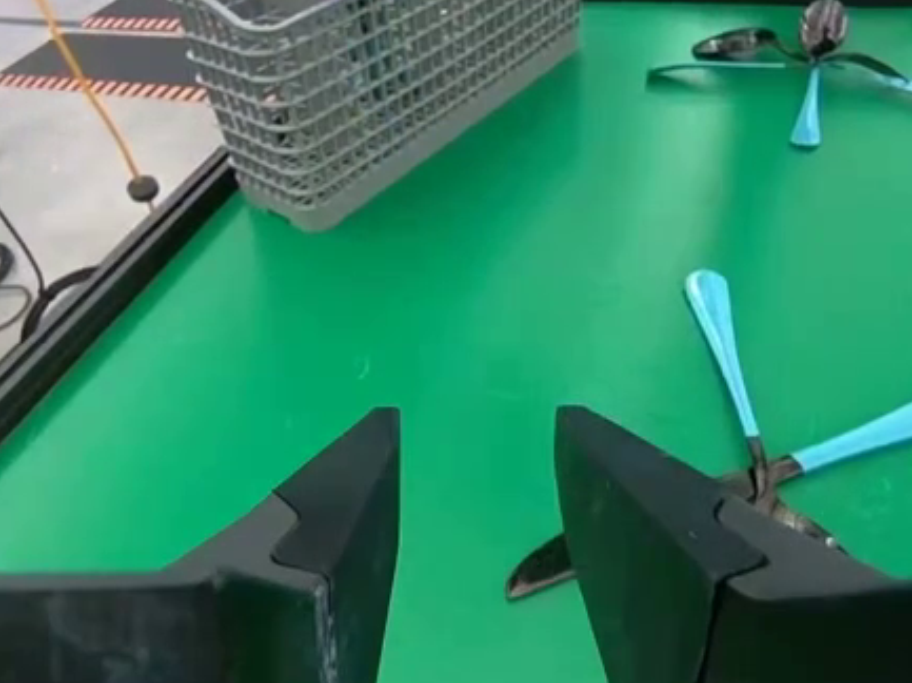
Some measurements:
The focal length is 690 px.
Input: To get my fingers lined up with the caddy at 375,66, which way and how far do I move sideways? No need to be exact.
Output: left: 0.04 metres
Input: In the wrist camera image, does the gripper need to move up or down to point straight at the caddy at 375,66?
Output: up
Input: Forward distance along the gripper's pointing direction, fingertips to the caddy at 375,66? No need to be exact.
Output: 0.34 metres
